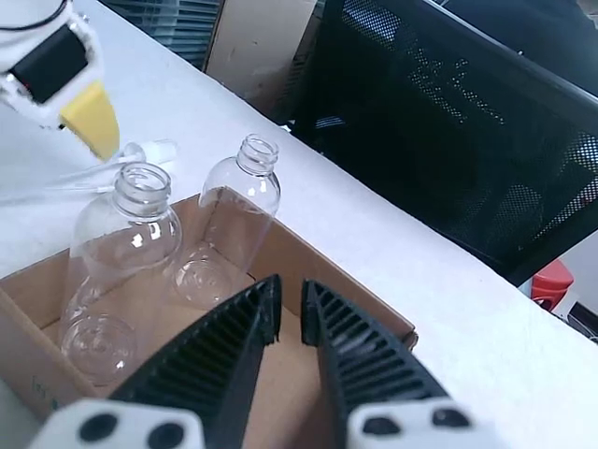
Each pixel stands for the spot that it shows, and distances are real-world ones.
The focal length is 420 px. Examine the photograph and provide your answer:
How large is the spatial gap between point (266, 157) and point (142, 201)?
0.212ft

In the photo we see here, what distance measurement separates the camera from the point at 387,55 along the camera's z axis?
0.533m

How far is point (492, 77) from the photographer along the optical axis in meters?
0.487

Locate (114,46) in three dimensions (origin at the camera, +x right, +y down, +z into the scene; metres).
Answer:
(-0.228, -0.218, 0.539)

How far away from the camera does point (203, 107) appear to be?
1.659ft

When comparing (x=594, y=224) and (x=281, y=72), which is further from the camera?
(x=281, y=72)

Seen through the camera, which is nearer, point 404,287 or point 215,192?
point 215,192

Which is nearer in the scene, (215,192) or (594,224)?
(215,192)

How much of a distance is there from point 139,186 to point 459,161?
48.0cm

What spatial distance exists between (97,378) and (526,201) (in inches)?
20.43

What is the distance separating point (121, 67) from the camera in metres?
0.499

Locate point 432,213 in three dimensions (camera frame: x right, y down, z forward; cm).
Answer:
(19.5, -0.7, 60.1)

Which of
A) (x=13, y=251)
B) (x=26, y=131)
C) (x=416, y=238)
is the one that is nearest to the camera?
(x=13, y=251)

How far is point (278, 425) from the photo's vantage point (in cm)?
22.9

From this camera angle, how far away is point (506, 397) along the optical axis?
12.43 inches

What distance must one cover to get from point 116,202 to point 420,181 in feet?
1.614

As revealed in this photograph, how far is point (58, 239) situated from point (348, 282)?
0.186 metres

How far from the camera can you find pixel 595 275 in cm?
169.6

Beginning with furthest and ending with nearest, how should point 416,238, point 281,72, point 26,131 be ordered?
1. point 281,72
2. point 416,238
3. point 26,131

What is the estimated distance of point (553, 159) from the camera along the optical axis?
0.500 meters

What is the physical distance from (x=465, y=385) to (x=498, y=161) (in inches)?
12.62

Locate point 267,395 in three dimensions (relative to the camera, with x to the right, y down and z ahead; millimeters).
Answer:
(-15, 99, 239)

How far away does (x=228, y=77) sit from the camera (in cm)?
109.8
